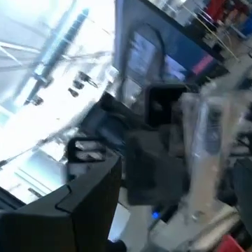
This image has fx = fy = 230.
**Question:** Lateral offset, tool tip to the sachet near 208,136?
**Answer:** 1.4 cm right.

